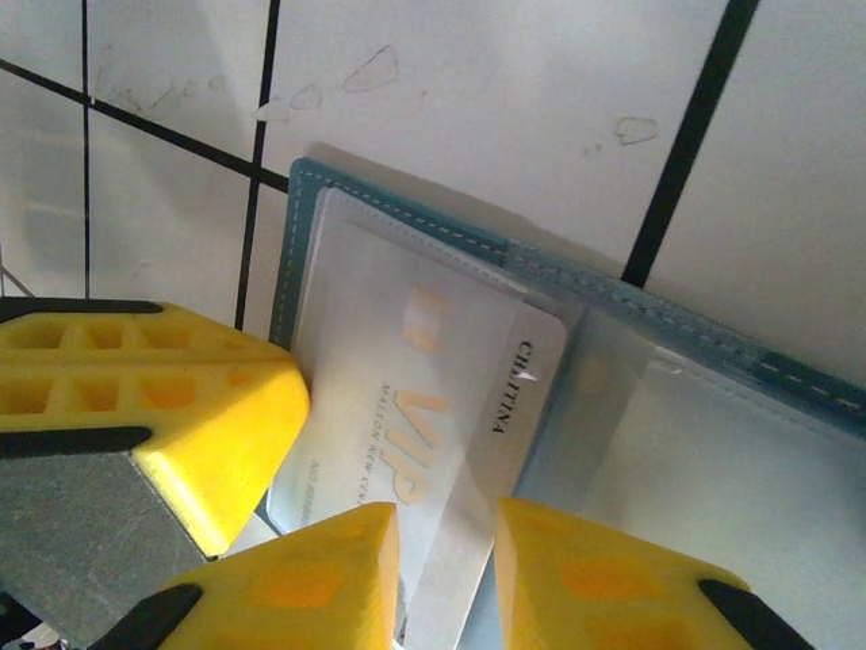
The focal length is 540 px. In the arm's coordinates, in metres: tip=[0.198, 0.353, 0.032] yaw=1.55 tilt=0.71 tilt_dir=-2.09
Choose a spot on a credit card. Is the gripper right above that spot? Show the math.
Credit card: at (406, 406)
Where the gripper would land: (476, 505)
Gap right in the image ≈ -0.016 m
Gap up in the image ≈ 0.017 m
Image right, in the arm's axes = (cos(yaw), sin(yaw)) = (cos(1.55), sin(1.55)) = (0.021, 1.000)
Image up, in the arm's axes = (-sin(yaw), cos(yaw)) = (-1.000, 0.021)
Move = gap right × image right + gap up × image up = -0.016 × (0.021, 1.000) + 0.017 × (-1.000, 0.021) = (-0.017, -0.016) m
Target = tip + move = (0.198, 0.353) + (-0.017, -0.016) = (0.181, 0.337) m
Length of the move = √((-0.017)² + (-0.016)²) = 0.023 m
Lined up (within 0.02 m)? 0.023 ≥ 0.02, so no
